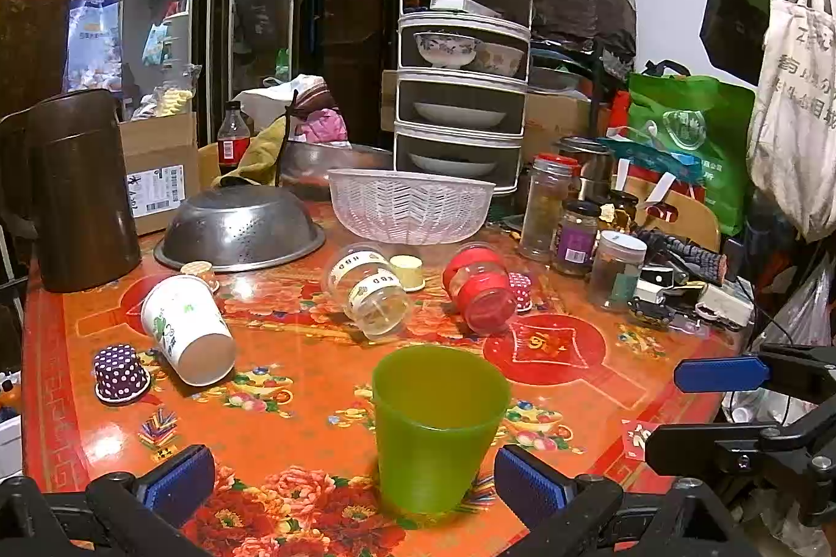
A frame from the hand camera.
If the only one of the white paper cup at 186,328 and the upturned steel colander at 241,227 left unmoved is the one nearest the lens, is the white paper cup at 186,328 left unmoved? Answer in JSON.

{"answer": "yes"}

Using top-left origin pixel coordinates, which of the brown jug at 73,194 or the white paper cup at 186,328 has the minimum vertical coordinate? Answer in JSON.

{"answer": "the brown jug"}

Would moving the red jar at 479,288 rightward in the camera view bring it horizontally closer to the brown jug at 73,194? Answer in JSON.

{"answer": "no"}

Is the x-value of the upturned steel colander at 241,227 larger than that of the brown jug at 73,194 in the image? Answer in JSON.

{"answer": "yes"}

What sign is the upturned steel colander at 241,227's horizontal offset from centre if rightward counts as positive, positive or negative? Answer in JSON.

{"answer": "negative"}

